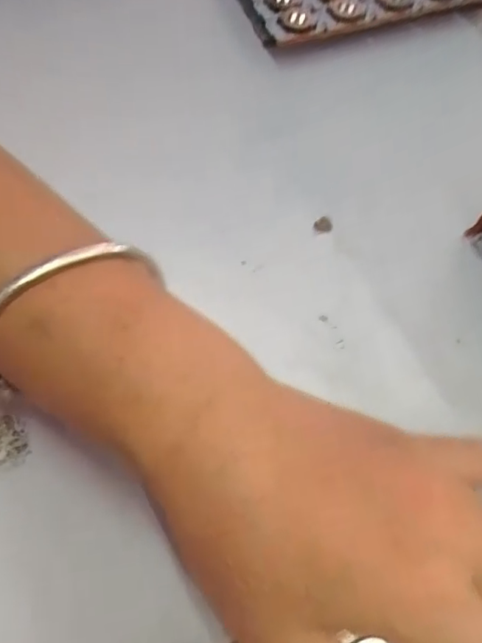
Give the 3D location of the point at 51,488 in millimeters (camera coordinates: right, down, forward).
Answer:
(-67, 60, 204)

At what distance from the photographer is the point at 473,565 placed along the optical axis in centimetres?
14.8

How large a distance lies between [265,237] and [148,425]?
0.12 m

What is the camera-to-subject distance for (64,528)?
0.20 m

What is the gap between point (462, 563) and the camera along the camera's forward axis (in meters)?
0.15

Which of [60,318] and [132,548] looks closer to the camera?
[60,318]

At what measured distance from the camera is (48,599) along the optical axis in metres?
0.19

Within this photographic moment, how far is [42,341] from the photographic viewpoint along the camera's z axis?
17.1 centimetres

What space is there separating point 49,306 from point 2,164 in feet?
0.22

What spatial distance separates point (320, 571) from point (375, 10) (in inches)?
11.59

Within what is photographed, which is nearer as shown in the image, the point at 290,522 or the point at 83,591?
the point at 290,522

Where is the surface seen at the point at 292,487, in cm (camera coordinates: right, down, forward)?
(1.4, 4.4, 14.9)

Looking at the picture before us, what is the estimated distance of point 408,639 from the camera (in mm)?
140

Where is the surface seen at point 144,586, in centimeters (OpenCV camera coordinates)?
(-3.3, 9.0, 19.3)

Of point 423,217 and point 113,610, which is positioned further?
point 423,217

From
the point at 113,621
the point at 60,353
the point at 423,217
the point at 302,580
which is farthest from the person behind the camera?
the point at 423,217

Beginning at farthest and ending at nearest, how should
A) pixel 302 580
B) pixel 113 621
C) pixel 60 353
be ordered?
pixel 113 621, pixel 60 353, pixel 302 580

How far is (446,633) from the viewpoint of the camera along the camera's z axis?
14.0 centimetres

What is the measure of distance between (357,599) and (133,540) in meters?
0.09

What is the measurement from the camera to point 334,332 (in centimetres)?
23.5

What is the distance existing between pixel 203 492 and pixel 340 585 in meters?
0.04

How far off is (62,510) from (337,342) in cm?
12.3

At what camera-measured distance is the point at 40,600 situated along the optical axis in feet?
0.63
